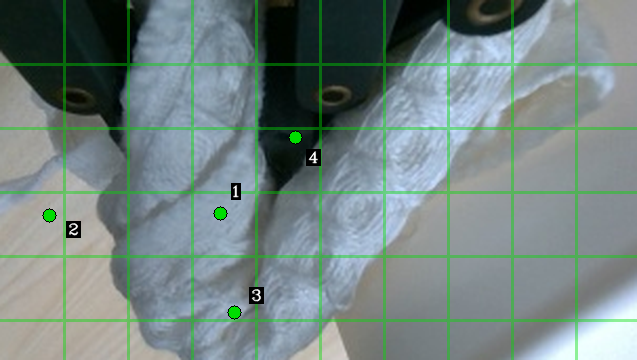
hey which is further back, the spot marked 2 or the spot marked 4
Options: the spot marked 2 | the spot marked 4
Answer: the spot marked 2
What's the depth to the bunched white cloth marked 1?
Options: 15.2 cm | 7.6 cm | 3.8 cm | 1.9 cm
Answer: 7.6 cm
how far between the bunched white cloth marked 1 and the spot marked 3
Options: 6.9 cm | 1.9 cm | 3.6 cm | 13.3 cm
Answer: 1.9 cm
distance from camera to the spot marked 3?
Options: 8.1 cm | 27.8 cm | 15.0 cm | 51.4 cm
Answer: 8.1 cm
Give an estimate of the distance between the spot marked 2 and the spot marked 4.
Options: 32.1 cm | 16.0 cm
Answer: 16.0 cm
